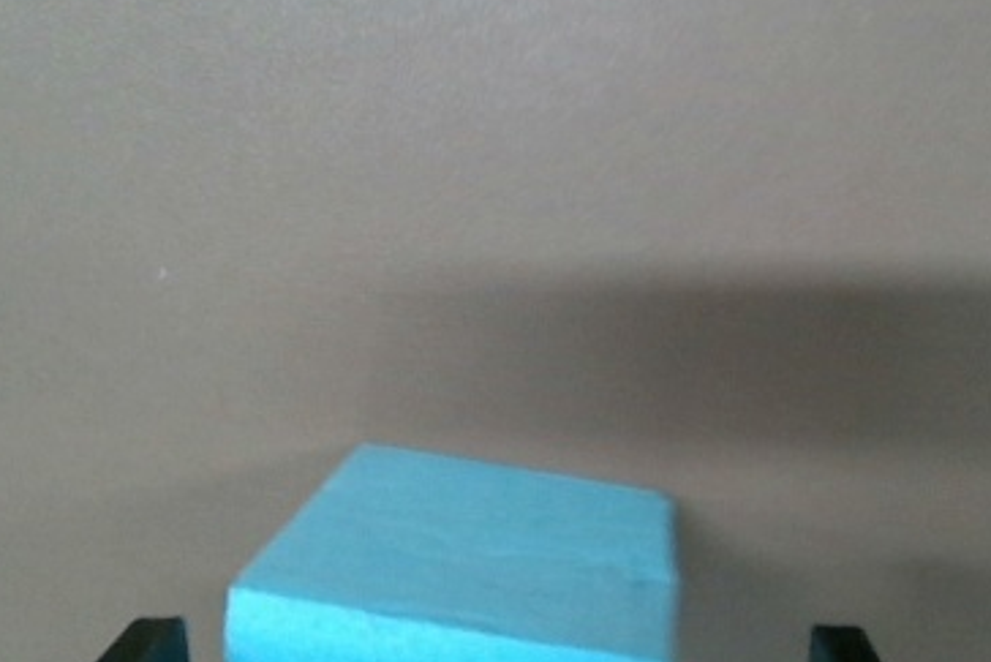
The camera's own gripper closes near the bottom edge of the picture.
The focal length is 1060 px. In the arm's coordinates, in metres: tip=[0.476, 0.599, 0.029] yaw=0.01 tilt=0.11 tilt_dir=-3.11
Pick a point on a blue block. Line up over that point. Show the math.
Blue block: at (453, 630)
Where the gripper would land: (509, 649)
Offset right in the picture ≈ -0.003 m
Offset up in the picture ≈ 0.015 m
Picture right, in the arm's axes = (cos(yaw), sin(yaw)) = (cos(0.01), sin(0.01)) = (1.000, 0.010)
Picture up, in the arm's axes = (-sin(yaw), cos(yaw)) = (-0.010, 1.000)
Move = offset right × picture right + offset up × picture up = -0.003 × (1.000, 0.010) + 0.015 × (-0.010, 1.000) = (-0.003, 0.015) m
New position = tip + move = (0.476, 0.599) + (-0.003, 0.015) = (0.473, 0.614) m
Length of the move = √((-0.003)² + 0.015²) = 0.015 m
Lined up to begin with (within 0.02 m)? 0.015 < 0.02, so yes
